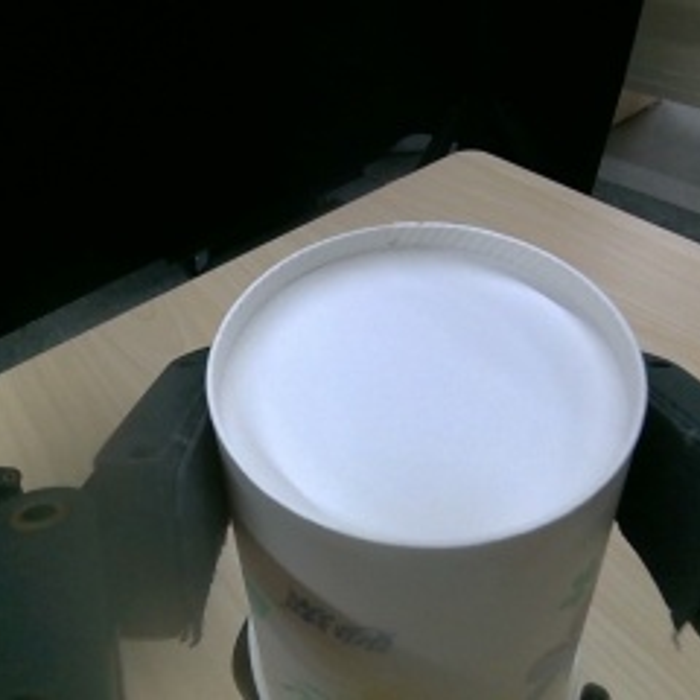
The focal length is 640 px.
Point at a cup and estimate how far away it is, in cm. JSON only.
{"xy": [424, 383], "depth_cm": 8.3}
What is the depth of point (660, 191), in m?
1.766
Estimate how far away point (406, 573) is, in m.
0.068
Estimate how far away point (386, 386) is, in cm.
8.3
